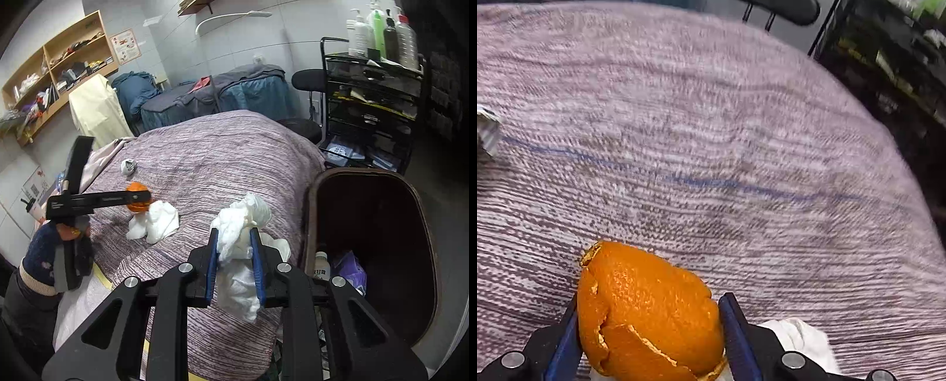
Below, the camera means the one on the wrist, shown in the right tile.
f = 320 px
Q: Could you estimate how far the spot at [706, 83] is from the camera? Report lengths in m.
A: 0.205 meters
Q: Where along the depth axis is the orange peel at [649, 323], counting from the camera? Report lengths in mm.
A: 91 millimeters
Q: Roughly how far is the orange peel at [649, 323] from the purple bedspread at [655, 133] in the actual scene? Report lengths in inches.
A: 4.3 inches
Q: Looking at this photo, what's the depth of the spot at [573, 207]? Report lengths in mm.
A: 138 millimeters
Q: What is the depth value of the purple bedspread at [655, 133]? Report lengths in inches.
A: 6.7 inches
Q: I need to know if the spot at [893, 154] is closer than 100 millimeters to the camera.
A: no
